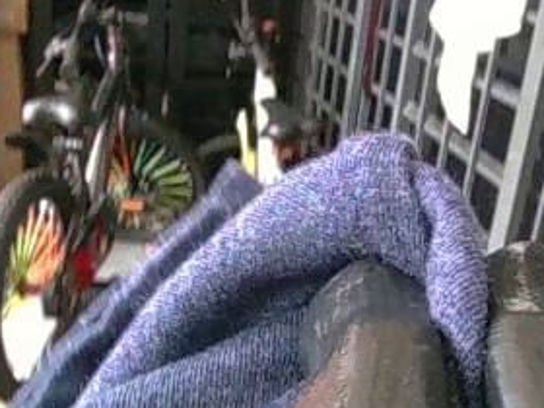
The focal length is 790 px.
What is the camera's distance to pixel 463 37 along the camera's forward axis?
1.320 m

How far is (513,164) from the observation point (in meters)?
1.172

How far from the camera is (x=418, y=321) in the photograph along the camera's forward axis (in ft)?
0.259

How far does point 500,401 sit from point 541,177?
3.826 ft

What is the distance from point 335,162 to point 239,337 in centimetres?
2.7

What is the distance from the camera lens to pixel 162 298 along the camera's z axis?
0.111 m

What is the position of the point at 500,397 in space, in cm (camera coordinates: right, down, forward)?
(1.9, 1.6, 6.5)

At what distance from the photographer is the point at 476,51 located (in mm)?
1300

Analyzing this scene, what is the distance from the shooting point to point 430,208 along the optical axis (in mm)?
96

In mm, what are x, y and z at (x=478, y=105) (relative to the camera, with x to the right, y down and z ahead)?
(355, -171, 1328)

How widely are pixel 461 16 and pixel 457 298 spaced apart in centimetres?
131.3

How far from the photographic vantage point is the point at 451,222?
0.092 metres

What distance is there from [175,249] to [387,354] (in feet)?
0.204

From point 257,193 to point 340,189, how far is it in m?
0.034

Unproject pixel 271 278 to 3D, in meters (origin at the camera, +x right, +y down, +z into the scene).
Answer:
(0.000, 0.010, 0.104)

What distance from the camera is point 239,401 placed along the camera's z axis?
102 millimetres

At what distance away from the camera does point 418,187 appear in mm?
99
